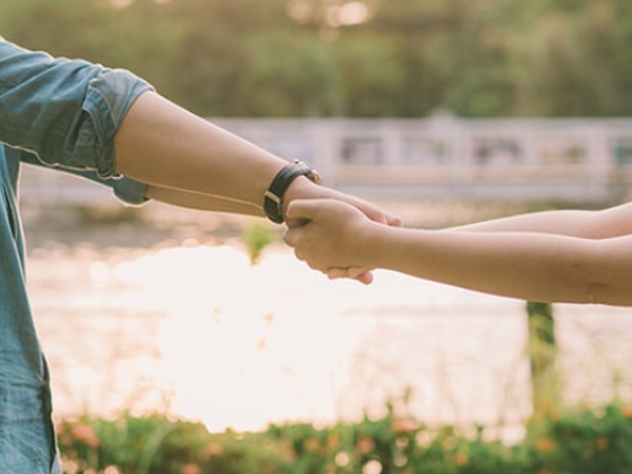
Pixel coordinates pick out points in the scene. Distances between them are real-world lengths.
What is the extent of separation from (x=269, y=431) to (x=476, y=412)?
7.21 feet

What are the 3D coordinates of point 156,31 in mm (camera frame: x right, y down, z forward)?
(-5506, -7099, 52711)

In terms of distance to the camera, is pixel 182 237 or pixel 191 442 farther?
pixel 182 237

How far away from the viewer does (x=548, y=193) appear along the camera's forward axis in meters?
36.4

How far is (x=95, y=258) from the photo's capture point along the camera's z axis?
25.7m

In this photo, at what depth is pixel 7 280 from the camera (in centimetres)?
204

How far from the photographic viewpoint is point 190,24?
56.6 m

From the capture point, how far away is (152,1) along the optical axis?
185 ft

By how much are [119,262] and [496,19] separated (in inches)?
1557

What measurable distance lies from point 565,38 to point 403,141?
592 inches

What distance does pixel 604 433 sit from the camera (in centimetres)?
577

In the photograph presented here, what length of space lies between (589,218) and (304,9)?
60.7 metres

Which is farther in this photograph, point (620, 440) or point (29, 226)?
point (29, 226)

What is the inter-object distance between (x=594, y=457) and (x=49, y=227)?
27.8m

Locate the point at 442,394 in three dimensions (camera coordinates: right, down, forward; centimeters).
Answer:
(55, 68, 653)

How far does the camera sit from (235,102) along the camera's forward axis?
5840 cm

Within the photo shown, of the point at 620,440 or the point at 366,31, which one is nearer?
the point at 620,440

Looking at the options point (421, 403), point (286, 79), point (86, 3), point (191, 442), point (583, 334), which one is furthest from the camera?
point (286, 79)

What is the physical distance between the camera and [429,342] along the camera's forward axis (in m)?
11.4

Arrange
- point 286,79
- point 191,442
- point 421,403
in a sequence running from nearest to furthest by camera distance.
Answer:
point 191,442
point 421,403
point 286,79

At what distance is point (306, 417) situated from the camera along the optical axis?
21.9 ft

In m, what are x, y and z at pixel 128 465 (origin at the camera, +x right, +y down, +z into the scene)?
(-0.68, 0.82, 5.45)

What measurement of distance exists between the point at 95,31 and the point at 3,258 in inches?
1842
